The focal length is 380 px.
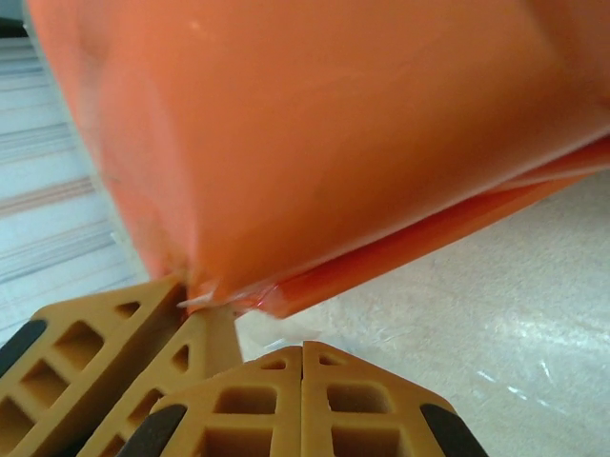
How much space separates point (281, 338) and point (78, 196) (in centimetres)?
60.8

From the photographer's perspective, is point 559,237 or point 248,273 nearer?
point 248,273

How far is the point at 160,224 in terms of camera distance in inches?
4.02

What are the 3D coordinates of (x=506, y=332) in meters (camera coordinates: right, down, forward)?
(0.063, 0.033, 0.116)

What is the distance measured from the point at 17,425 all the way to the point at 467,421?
14.6 cm

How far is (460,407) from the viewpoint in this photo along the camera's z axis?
143 mm

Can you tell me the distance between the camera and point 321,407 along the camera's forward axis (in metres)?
0.06

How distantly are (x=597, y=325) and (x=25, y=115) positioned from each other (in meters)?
0.83

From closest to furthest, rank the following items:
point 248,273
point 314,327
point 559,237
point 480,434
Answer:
1. point 248,273
2. point 559,237
3. point 480,434
4. point 314,327

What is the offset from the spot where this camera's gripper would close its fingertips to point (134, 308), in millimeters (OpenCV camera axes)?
(-48, -11, 11)

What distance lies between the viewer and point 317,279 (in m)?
0.07

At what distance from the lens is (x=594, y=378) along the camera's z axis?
0.328ft

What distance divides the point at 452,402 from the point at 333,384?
99mm

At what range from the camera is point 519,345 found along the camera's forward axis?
0.11 metres

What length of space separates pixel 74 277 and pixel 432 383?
2.310ft

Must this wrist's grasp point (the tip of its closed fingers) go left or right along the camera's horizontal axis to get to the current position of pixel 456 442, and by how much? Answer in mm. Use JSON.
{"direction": "right", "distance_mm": 22}

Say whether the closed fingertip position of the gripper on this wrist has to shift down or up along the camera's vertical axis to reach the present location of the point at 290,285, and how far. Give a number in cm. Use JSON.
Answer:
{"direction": "up", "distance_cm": 2.2}

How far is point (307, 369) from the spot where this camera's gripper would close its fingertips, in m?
0.02

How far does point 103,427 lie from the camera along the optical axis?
0.293 ft

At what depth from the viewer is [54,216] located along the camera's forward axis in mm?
668

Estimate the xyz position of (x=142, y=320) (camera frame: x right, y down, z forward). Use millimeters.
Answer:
(-43, 25, 100)

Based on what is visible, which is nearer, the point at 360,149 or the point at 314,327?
the point at 360,149

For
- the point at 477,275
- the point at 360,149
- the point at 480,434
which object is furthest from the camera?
the point at 480,434

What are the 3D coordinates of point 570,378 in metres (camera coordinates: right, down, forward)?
(0.076, 0.043, 0.105)

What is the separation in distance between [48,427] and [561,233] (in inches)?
5.34

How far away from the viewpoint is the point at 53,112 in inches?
26.76

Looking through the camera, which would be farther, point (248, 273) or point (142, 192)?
point (142, 192)
